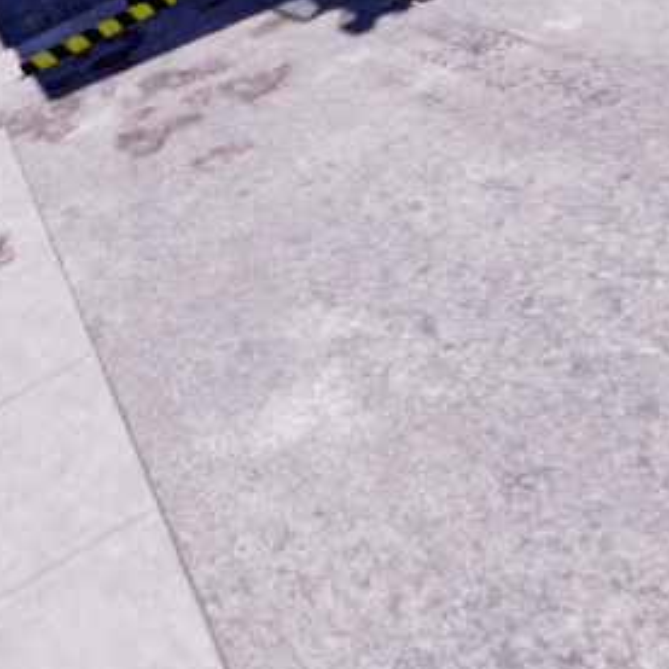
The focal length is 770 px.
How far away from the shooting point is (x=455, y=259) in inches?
175

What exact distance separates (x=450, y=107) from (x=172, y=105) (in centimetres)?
275

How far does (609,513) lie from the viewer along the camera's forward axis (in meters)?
3.25

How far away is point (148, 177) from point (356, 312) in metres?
2.64

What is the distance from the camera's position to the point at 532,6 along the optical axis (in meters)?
6.44

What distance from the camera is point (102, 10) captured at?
10344 mm

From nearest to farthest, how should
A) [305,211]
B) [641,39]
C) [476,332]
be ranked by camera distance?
[476,332] < [305,211] < [641,39]

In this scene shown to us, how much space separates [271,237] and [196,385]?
1.26m

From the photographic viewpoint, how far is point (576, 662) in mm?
2917

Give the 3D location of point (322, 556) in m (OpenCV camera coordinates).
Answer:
(-0.08, 0.88, 3.36)

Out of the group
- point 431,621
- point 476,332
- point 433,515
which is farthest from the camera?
point 476,332

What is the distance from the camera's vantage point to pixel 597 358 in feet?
12.4

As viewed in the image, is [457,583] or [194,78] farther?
[194,78]

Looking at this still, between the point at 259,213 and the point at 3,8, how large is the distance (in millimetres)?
11718

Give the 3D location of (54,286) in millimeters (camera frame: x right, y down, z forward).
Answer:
(-1903, -323, 5009)

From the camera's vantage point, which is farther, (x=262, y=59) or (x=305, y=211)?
(x=262, y=59)

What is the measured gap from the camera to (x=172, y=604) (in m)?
3.17

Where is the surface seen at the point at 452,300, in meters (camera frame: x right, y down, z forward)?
(0.58, -0.20, 4.24)

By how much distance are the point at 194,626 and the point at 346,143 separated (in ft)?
11.9

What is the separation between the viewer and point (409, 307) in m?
4.27

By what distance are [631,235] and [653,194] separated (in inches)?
13.8

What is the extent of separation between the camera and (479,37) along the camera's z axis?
20.7ft

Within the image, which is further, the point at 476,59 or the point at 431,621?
the point at 476,59
